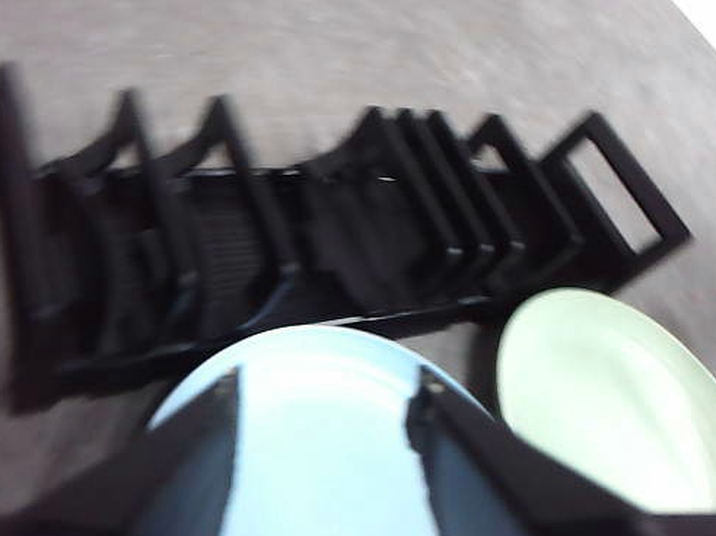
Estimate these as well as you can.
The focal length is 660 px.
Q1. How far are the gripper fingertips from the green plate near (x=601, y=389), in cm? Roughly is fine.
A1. 34 centimeters

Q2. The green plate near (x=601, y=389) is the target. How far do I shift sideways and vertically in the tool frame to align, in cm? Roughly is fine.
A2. 17 centimeters to the right, 16 centimeters down

